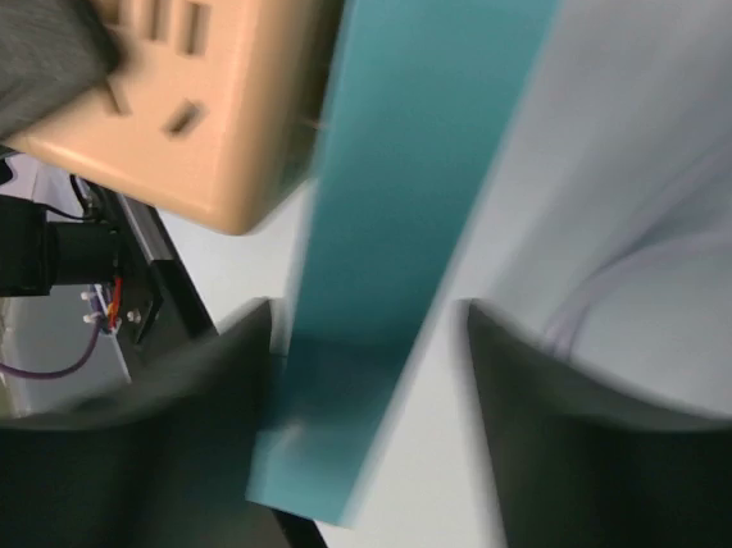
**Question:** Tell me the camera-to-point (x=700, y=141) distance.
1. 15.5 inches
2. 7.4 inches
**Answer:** 2. 7.4 inches

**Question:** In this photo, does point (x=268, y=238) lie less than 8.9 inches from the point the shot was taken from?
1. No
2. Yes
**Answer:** 1. No

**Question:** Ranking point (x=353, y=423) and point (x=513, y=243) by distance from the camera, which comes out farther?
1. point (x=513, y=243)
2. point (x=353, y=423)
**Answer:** 1. point (x=513, y=243)

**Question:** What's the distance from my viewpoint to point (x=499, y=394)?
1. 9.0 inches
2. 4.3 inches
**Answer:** 2. 4.3 inches

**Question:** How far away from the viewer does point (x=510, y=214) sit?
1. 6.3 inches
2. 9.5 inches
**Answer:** 2. 9.5 inches

